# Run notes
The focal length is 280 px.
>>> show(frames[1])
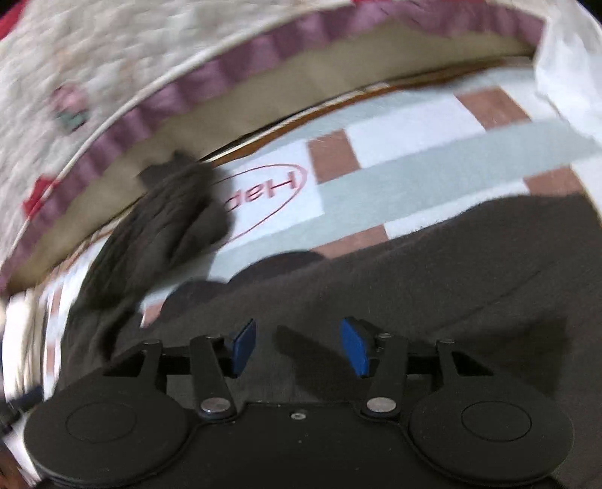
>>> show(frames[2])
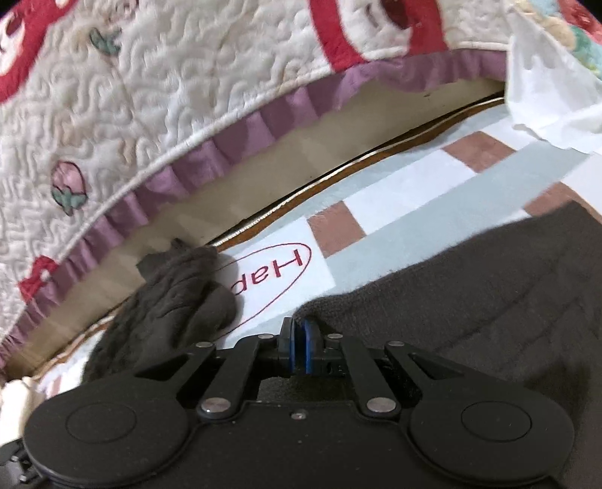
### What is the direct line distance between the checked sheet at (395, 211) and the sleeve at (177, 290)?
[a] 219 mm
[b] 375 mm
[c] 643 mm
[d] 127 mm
[a]

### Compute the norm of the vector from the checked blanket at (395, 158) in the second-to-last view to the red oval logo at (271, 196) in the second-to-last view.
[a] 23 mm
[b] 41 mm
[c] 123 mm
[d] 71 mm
[c]

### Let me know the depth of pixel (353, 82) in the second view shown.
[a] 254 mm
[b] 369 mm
[a]

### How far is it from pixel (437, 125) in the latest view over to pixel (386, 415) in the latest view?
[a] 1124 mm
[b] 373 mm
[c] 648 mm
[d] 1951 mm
[b]

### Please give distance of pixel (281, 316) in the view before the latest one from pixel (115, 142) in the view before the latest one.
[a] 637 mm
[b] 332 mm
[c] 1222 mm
[b]

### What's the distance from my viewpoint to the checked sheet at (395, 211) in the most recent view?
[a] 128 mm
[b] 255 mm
[b]

